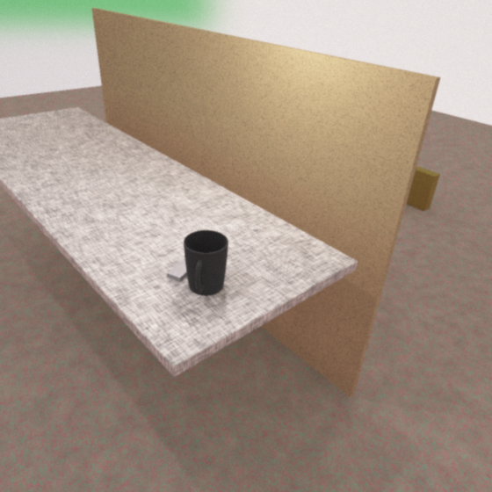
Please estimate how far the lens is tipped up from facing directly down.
58 degrees.
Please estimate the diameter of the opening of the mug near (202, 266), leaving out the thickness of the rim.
9 centimeters.
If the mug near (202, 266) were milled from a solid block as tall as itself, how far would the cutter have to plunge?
12 centimeters.
